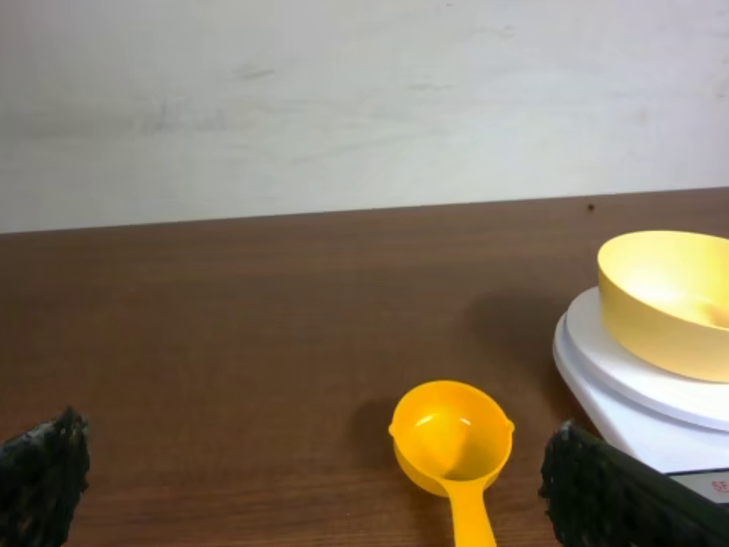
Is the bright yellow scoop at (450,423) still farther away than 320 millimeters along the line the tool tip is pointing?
No
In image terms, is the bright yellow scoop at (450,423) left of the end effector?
No
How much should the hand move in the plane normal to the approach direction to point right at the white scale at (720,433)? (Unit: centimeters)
The sideways and vertical offset from the gripper's axis to the white scale at (720,433) is 21.9 centimeters to the right and 12.5 centimeters down.
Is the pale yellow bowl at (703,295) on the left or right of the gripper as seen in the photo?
Right, judging by the image.
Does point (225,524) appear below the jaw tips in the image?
Yes.
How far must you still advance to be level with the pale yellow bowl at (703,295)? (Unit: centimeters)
23.0 centimeters more.
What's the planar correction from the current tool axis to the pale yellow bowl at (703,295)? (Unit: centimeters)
Shift 26.5 centimeters to the right and 9.1 centimeters down.
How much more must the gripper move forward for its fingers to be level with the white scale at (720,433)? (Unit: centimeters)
13.3 centimeters forward.
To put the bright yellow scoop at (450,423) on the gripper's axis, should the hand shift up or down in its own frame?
The gripper should go down.
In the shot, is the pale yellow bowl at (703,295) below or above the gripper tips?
In the shot, the pale yellow bowl at (703,295) is above the gripper tips.
